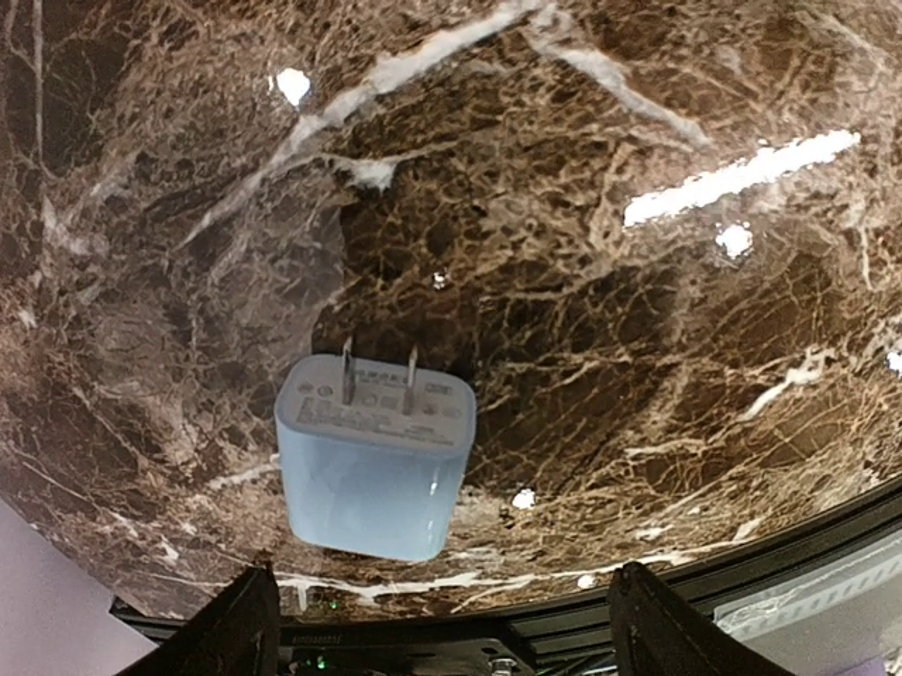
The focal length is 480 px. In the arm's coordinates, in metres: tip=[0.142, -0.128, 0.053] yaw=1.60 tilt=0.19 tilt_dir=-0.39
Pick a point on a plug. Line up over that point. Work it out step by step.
Plug: at (377, 435)
Where the gripper would land: (455, 529)
Offset right in the image ≈ -0.015 m
Offset up in the image ≈ 0.029 m
Image right, in the arm's axes = (cos(yaw), sin(yaw)) = (cos(1.60), sin(1.60)) = (-0.029, 1.000)
Image up, in the arm's axes = (-sin(yaw), cos(yaw)) = (-1.000, -0.029)
Move = offset right · image right + offset up · image up = -0.015 · (-0.029, 1.000) + 0.029 · (-1.000, -0.029) = (-0.029, -0.016) m
Goal = tip + move = (0.142, -0.128) + (-0.029, -0.016) = (0.113, -0.144) m
Distance to move = √((-0.029)² + (-0.016)²) = 0.033 m
Lined up to begin with (within 0.02 m)? 0.033 ≥ 0.02, so no
